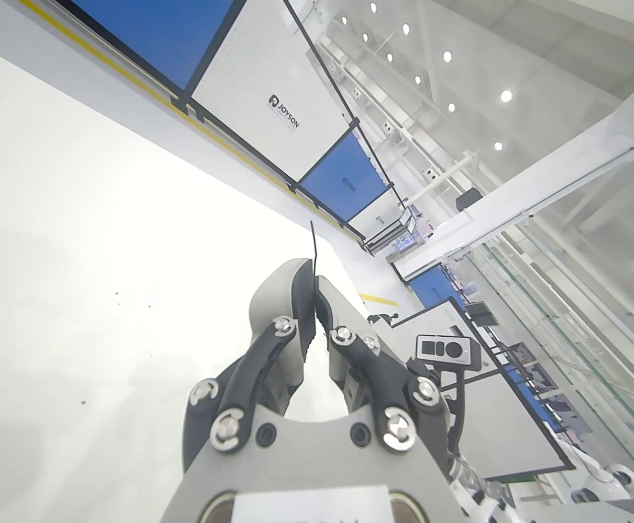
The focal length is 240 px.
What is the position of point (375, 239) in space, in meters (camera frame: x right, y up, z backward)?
(1.060, 0.630, -3.793)

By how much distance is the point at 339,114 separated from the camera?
2.098 meters

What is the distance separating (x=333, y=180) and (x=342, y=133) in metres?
0.528

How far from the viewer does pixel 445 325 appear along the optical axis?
939 millimetres

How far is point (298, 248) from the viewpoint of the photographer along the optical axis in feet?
1.938

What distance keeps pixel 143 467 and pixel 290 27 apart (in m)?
2.370

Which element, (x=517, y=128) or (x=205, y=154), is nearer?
(x=205, y=154)

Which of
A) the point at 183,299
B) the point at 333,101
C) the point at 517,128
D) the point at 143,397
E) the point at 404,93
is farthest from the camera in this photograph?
the point at 404,93

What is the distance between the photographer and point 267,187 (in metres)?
2.189

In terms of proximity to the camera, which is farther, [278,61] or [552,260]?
[552,260]

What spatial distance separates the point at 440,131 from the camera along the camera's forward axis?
4441 mm

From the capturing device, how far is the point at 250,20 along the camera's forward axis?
147.1 cm

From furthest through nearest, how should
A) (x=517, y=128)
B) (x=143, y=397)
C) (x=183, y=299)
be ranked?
(x=517, y=128) > (x=183, y=299) > (x=143, y=397)

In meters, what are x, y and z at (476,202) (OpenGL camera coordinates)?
(2.252, 1.037, -3.062)

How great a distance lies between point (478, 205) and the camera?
304.5 cm

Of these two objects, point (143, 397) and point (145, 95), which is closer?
point (143, 397)

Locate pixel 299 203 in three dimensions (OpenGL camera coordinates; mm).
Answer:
(-155, 874, -2653)

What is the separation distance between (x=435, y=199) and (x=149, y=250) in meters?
5.151

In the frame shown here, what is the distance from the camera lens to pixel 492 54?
9.463 ft

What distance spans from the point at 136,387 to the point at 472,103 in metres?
5.331

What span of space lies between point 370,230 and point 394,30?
12.532 ft

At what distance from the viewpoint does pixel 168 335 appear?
230 millimetres

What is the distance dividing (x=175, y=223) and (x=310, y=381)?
31.1cm
